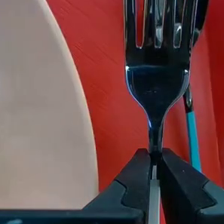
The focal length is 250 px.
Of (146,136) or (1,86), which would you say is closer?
(1,86)

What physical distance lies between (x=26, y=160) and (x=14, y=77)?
3.2cm

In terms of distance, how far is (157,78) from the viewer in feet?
0.308

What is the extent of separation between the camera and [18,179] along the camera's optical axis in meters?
0.101

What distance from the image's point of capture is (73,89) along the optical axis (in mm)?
84

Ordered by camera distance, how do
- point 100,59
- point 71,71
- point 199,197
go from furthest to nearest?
point 100,59 → point 71,71 → point 199,197

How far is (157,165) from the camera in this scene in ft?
0.314

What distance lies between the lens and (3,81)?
0.302ft

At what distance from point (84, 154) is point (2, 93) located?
0.038 metres

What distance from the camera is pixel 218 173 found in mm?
163

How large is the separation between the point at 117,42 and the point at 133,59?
0.037 m

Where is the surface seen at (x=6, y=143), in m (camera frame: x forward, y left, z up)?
(0.098, 0.041, -0.012)

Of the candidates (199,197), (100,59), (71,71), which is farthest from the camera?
(100,59)

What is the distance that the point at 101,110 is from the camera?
128 mm

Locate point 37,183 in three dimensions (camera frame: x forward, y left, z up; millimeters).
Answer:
(99, 30, -29)

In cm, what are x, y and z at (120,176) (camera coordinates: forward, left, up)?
(7.6, -0.3, -2.0)

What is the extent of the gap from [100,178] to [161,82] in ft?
0.211

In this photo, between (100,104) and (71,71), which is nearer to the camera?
(71,71)

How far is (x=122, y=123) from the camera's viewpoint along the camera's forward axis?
133 millimetres

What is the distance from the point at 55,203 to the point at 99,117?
0.155 feet

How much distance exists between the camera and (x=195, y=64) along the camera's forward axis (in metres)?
0.149

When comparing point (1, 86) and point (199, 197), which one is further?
point (1, 86)

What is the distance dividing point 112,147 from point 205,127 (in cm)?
6.7
